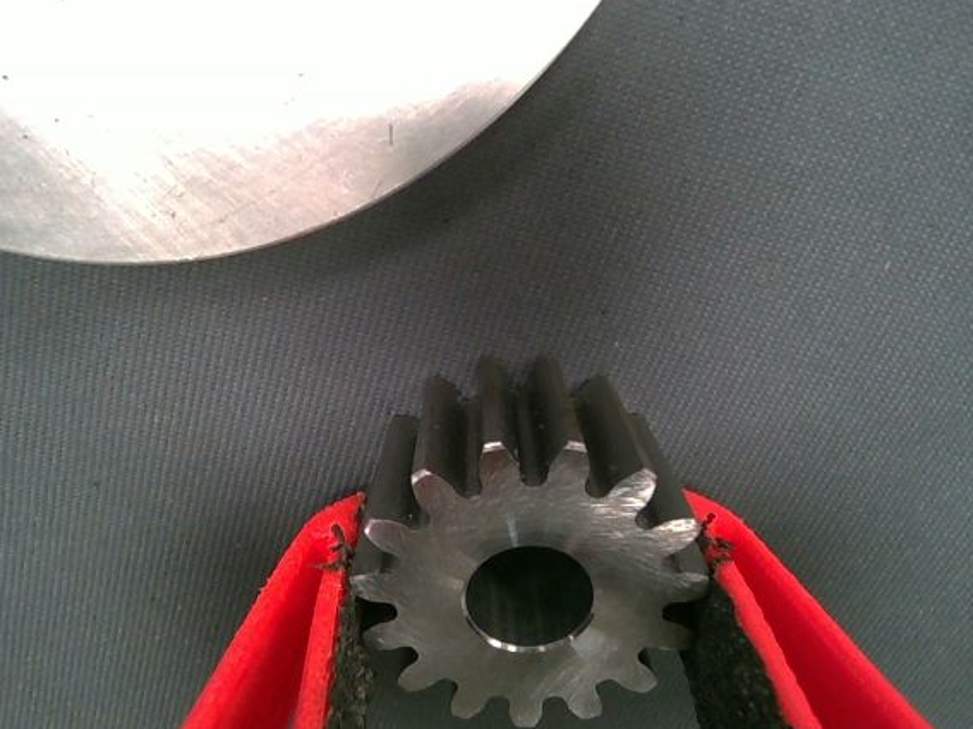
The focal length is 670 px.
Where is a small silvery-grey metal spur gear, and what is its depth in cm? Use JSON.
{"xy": [519, 554], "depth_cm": 8.2}
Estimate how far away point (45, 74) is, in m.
0.074
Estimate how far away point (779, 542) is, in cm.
10.7
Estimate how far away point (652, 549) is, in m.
0.073
